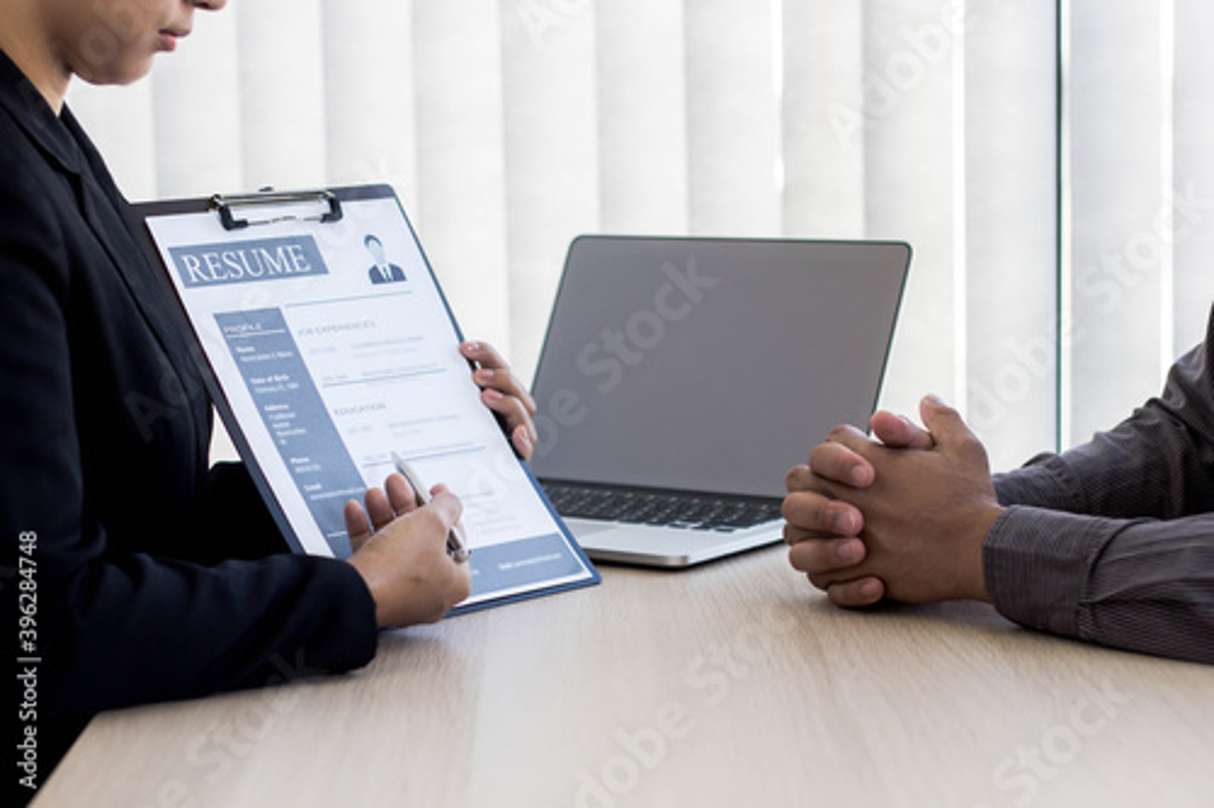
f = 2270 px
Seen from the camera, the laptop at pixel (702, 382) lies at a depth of 1.91m.
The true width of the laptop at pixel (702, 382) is 0.30m.
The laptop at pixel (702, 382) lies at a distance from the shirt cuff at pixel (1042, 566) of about 0.48m.
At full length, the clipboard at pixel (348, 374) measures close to 0.37m.
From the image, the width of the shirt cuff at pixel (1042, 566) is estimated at 0.07m.
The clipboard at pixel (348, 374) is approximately 0.18m in width.
